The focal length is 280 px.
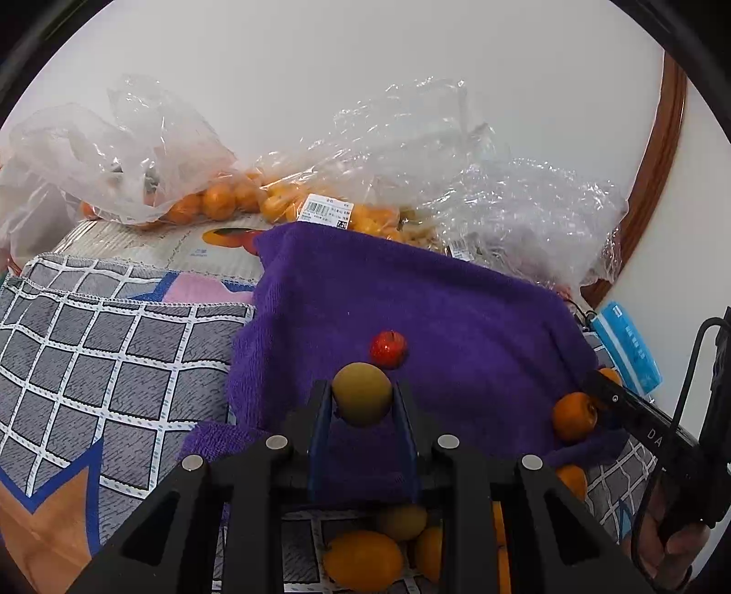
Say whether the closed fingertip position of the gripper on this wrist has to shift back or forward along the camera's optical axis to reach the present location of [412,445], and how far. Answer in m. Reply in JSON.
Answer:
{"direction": "back", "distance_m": 0.053}

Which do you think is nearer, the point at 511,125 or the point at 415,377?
the point at 415,377

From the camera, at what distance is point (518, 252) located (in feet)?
0.984

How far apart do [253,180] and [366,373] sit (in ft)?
0.940

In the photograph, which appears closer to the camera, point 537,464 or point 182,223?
point 537,464

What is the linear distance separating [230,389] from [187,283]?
0.403 ft

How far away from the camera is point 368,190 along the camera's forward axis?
29.1 cm

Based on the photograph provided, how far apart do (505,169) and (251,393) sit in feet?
1.103

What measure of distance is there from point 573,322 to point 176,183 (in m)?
0.446

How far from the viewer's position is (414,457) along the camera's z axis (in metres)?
0.072

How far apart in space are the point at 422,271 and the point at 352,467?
0.191 m

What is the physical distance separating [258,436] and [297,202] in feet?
0.845

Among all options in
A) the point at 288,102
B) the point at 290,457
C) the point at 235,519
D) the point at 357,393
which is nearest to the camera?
the point at 235,519

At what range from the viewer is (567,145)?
31.9cm

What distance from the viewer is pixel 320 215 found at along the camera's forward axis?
0.276 metres

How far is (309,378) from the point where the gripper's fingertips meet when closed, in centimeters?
4.2

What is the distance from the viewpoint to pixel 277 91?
25.5 cm

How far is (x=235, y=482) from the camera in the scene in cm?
5.8

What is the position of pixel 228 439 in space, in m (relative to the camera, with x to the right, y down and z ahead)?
(-0.048, 0.043, 0.086)

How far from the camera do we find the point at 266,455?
0.069 m

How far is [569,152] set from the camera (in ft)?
1.079

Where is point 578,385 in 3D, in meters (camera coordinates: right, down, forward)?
(0.231, 0.072, 0.228)

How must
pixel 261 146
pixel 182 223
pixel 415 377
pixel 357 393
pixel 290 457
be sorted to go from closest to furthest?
pixel 290 457
pixel 357 393
pixel 415 377
pixel 182 223
pixel 261 146

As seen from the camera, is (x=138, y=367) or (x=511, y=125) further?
(x=511, y=125)

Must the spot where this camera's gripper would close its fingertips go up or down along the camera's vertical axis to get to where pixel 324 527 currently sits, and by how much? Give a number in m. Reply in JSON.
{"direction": "down", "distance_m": 0.064}

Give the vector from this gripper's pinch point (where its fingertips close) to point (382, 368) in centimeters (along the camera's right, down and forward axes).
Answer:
(1.4, -0.2, 5.2)

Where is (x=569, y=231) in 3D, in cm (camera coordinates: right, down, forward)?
(25.1, -10.4, 25.8)
